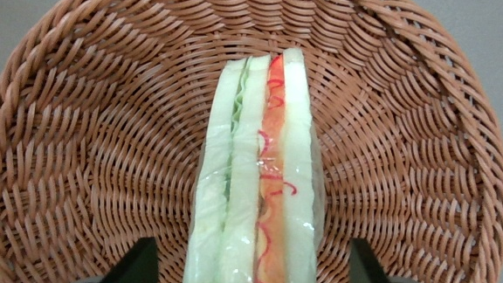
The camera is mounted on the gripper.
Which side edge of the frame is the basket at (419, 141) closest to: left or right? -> Right
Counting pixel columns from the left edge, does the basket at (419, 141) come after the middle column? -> Yes
